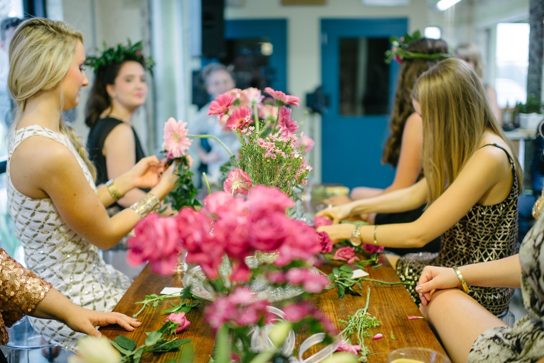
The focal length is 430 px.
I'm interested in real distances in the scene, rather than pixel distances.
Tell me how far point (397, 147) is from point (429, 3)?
4.57 m

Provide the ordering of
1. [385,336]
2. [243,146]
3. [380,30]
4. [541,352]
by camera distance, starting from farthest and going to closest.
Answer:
[380,30] → [243,146] → [385,336] → [541,352]

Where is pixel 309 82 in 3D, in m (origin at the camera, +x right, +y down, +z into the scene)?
(0.52, -1.35, 5.86)

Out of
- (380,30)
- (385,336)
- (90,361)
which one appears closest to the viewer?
(90,361)

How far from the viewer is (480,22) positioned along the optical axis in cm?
636

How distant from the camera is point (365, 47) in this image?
584cm

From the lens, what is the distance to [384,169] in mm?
5949

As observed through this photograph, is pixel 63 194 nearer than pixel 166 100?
Yes

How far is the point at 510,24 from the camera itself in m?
6.08

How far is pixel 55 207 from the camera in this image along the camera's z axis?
1420mm

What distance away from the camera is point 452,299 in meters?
1.21

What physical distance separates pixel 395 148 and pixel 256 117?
1.45 m

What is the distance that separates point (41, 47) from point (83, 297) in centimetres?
85

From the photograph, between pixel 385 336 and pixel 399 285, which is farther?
pixel 399 285

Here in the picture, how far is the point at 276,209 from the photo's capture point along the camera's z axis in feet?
2.15

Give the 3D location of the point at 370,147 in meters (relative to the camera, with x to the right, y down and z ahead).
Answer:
(1.36, -0.46, 5.92)

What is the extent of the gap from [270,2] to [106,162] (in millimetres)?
4026

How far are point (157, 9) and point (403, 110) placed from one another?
313cm

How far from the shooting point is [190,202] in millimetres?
1660

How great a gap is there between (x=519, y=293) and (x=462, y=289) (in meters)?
2.20

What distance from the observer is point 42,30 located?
146 centimetres

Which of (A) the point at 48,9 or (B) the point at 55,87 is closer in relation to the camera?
(B) the point at 55,87

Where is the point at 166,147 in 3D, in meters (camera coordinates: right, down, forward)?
(-0.38, -0.12, 1.56)
